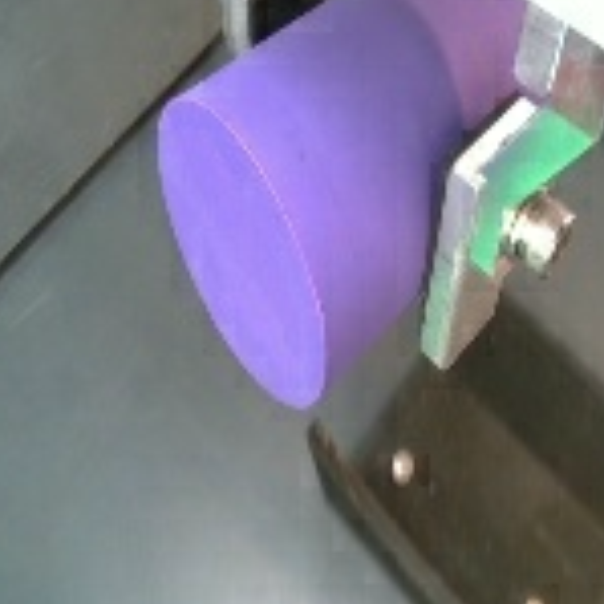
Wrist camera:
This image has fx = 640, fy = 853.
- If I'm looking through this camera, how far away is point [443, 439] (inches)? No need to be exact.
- 12 in
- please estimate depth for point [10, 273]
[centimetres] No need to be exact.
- 38 cm
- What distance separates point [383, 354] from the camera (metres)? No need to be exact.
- 0.33 m
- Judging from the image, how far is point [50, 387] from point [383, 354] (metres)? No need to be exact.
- 0.18 m
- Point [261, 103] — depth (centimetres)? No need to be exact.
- 12 cm
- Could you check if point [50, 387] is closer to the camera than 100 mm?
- nope
